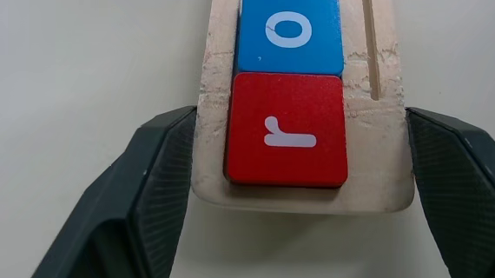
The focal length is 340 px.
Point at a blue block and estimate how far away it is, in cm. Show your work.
Location: (290, 31)
Edge pixels: (240, 29), (341, 33)
Apparent span = √((341 − 240)² + (33 − 29)²) = 101 px
Actual span ≈ 3.1 cm
Depth = focal length × actual span ÷ apparent span = 340 × 3.1 ÷ 101 = 10.4 cm
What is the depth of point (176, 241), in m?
0.080
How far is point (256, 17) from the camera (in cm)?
10.6
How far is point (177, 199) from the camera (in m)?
0.080
